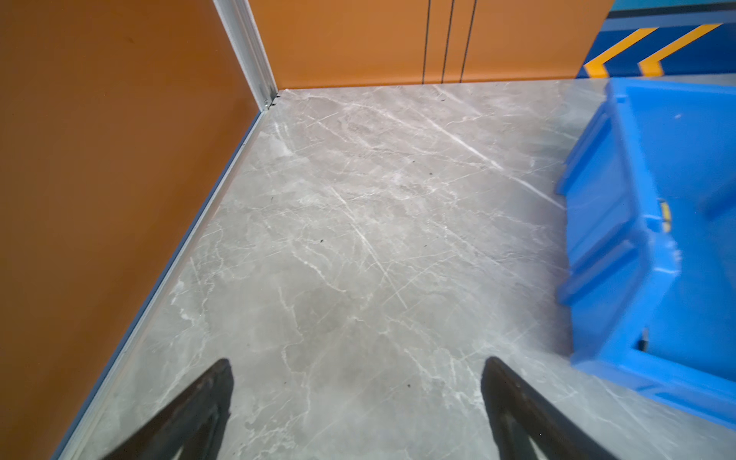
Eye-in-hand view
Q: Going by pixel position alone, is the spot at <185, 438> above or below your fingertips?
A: In the picture, the spot at <185, 438> is below the fingertips.
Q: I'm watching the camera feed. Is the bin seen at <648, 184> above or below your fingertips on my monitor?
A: The bin seen at <648, 184> appears above the fingertips in the image.
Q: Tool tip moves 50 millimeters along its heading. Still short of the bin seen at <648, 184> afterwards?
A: Yep
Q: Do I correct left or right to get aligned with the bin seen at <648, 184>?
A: Easy: right.
